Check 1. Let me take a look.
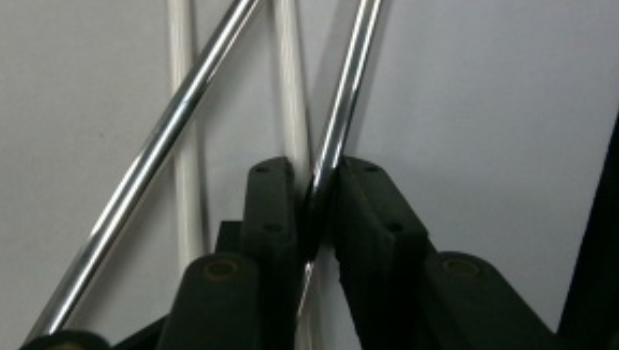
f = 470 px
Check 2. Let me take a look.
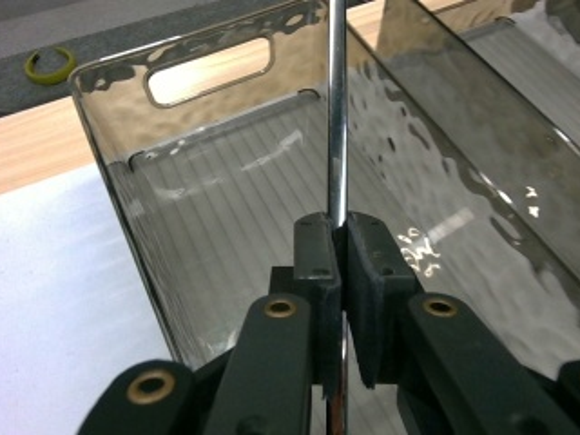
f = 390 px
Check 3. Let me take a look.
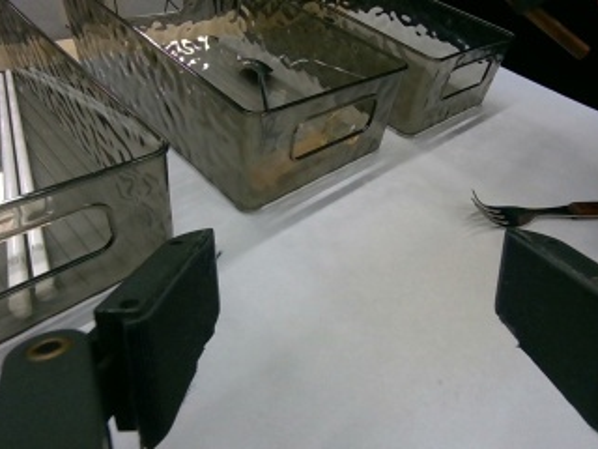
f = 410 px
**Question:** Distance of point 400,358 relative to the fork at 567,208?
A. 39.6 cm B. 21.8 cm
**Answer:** B.

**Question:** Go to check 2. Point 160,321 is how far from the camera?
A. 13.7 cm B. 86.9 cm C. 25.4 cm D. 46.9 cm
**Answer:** A.

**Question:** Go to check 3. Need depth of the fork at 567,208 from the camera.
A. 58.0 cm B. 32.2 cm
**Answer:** B.

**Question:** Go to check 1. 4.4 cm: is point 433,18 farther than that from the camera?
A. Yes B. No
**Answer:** A.

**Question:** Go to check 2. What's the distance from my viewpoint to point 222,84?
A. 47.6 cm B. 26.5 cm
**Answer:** B.

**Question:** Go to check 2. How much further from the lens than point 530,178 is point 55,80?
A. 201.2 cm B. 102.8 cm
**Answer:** B.

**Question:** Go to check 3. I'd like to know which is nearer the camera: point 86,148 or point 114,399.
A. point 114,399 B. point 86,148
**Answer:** A.

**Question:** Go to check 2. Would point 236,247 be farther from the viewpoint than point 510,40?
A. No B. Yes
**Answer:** A.

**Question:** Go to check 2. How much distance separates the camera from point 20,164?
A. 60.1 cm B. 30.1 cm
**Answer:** B.

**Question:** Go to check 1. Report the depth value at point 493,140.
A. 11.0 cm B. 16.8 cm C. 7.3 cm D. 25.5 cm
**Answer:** A.

